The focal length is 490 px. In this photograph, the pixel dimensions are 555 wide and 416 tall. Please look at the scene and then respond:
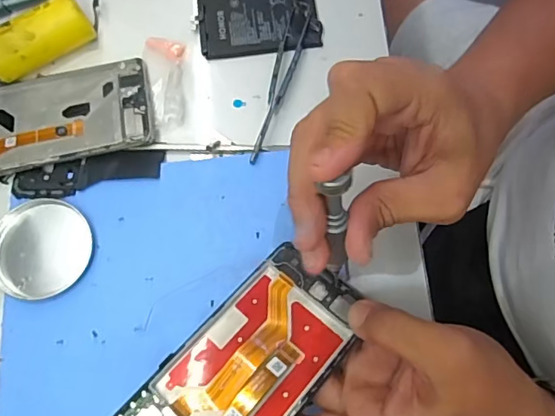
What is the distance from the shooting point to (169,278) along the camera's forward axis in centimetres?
33.0

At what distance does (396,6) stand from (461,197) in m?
0.454

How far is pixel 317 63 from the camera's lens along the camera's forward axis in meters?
0.370

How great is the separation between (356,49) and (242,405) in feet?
0.864

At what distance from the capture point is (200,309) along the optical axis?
319mm

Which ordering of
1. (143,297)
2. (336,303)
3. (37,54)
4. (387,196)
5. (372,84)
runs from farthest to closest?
(37,54) > (143,297) > (336,303) > (387,196) > (372,84)

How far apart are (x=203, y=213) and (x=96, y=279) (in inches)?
3.19

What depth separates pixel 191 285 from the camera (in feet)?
1.070

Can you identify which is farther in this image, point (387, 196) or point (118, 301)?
point (118, 301)

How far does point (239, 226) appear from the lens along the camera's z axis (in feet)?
1.094

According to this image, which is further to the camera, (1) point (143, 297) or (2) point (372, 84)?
(1) point (143, 297)

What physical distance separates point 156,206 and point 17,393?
0.461ft

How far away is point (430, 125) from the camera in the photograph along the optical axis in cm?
21.8

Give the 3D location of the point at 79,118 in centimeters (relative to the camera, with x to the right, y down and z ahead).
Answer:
(-14.2, -6.5, 36.5)

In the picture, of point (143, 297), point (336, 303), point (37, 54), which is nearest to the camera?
point (336, 303)

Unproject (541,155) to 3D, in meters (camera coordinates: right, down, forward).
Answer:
(0.217, -0.043, 0.379)

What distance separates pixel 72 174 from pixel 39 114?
2.24 inches

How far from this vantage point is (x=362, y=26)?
1.232 ft

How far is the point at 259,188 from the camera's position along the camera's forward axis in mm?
338

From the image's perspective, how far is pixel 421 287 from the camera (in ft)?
1.063

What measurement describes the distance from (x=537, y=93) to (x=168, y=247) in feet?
0.862

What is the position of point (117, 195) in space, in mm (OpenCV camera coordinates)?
(-109, -9, 346)

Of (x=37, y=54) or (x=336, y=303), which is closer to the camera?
(x=336, y=303)
